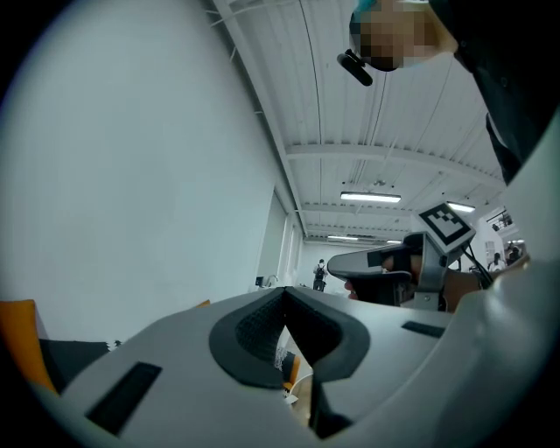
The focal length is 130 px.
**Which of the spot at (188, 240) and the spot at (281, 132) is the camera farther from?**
The spot at (281, 132)

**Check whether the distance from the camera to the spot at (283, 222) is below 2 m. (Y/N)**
N

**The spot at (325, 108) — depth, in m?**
~1.24 m

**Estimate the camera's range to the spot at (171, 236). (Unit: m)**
~0.58 m

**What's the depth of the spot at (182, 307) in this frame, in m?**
~0.60 m

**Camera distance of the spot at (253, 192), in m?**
~1.42 m

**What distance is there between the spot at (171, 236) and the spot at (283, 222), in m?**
~2.89 m

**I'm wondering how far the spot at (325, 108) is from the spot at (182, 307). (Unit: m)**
~2.28 m

